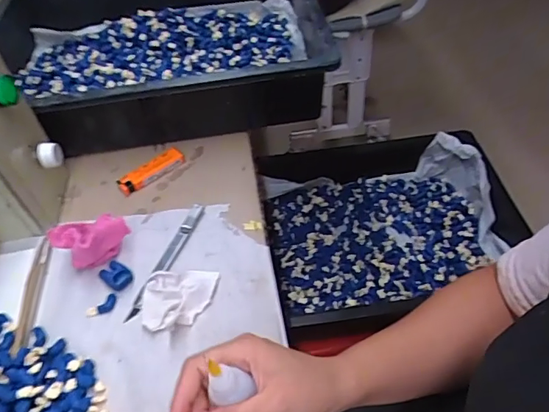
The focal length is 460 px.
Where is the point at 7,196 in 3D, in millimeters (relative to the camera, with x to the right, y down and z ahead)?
(-246, -9, 427)

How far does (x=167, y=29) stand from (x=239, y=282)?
17.59 inches

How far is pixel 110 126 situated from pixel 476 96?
58.87 inches

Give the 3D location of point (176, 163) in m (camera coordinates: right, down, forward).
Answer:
(-0.115, -0.050, 0.542)

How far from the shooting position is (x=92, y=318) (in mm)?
423

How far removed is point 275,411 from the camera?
0.28 metres

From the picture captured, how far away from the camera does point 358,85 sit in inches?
53.11

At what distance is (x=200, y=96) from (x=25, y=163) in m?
0.19

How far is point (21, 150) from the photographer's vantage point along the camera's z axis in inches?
17.90

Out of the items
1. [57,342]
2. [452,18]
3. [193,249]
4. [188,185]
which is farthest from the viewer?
[452,18]

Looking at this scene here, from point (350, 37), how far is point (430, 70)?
45.5 centimetres

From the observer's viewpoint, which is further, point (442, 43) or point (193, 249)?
point (442, 43)

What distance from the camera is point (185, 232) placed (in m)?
0.47

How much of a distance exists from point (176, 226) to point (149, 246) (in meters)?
0.04

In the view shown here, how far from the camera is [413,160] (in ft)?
2.60

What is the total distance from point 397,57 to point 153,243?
1.17 meters

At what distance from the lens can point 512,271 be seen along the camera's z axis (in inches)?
14.77

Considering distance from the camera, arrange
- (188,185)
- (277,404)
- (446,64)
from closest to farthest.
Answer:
1. (277,404)
2. (188,185)
3. (446,64)

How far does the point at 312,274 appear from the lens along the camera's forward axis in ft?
2.30

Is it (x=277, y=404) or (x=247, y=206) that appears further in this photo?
(x=247, y=206)

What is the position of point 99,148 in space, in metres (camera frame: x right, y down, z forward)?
(-0.213, -0.070, 0.564)

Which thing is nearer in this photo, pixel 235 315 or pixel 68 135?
pixel 235 315

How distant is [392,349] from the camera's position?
34.1 centimetres
